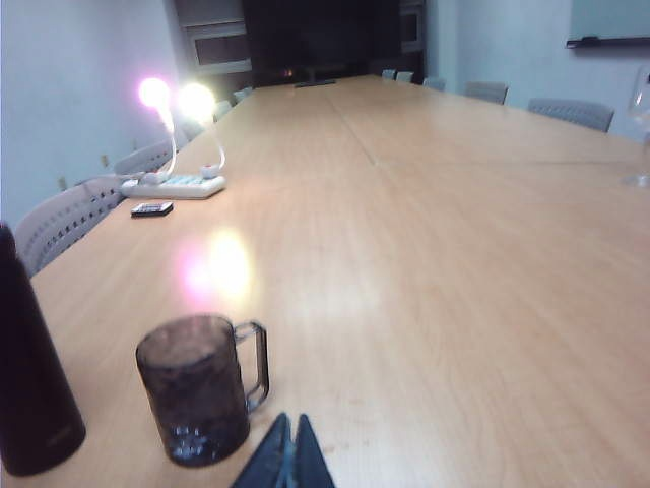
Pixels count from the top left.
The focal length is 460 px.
1. To grab the black thermos cup, do I steer left or right?
Relative to my fingers, the black thermos cup is on my left.
2. With 30 cm more along my pointing direction, would I still be short of the black thermos cup? (Y/N)
N
